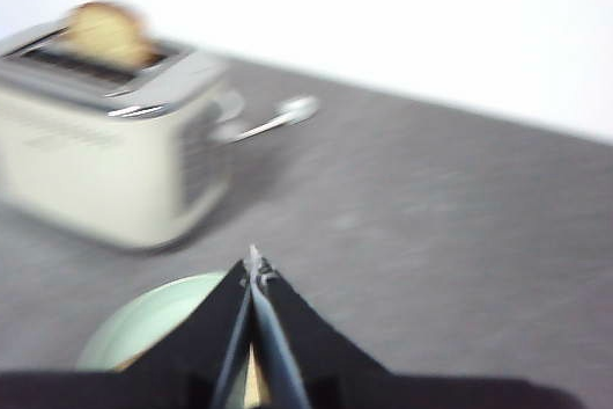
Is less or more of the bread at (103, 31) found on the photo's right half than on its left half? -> Less
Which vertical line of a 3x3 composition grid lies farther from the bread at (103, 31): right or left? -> Right
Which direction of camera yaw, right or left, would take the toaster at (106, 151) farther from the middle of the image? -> Right
